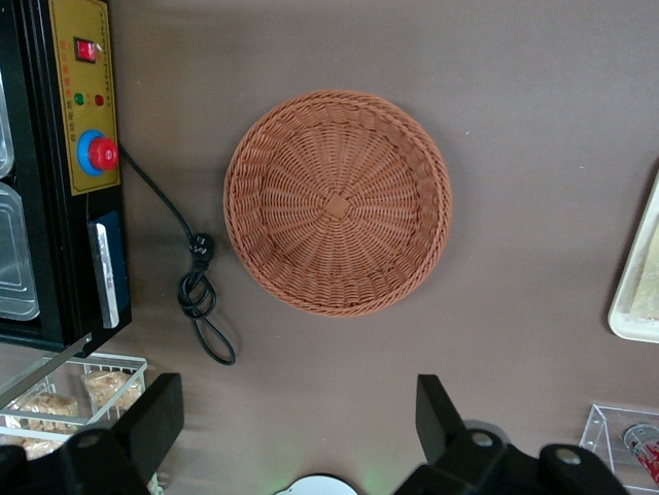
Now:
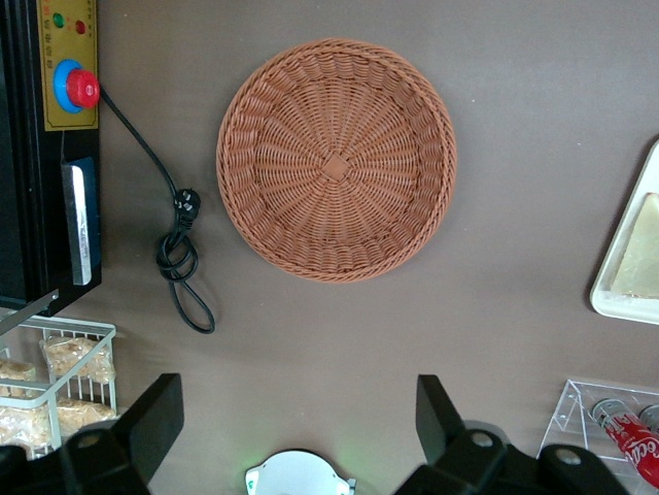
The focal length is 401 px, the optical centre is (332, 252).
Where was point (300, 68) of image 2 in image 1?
[294, 118]
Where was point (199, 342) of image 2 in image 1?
[222, 373]
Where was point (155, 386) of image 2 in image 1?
on the gripper
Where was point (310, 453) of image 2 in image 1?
[333, 477]
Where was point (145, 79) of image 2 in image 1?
[158, 137]
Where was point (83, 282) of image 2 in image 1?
[112, 325]
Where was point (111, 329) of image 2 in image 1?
[143, 362]
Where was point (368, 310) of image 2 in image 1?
[379, 339]
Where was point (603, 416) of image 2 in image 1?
[635, 442]
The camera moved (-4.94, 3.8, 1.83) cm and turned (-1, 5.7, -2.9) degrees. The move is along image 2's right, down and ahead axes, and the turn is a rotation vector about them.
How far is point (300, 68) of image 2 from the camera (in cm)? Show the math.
Same point in image 1: (294, 118)
Lens distortion: small
Corrected for the turn = (294, 118) rotated by (1, -5.7, 2.9) degrees = (260, 105)
Shift in x = 260 − 300 = -40 px
Pixels from centre = 260 − 332 = -72 px
Depth = (focal length × move right − pixels from centre × move ahead) / shift = (401 × (-4.94) − (-72) × 1.83) / (-40) = (-1980.94 − (-131.76)) / (-40) = -1849.18 / (-40) = 46.2 cm
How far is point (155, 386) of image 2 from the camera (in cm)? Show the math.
Same point in image 1: it moves with the camera, so can't triangulate
Estimated depth ≈ 13.5 cm
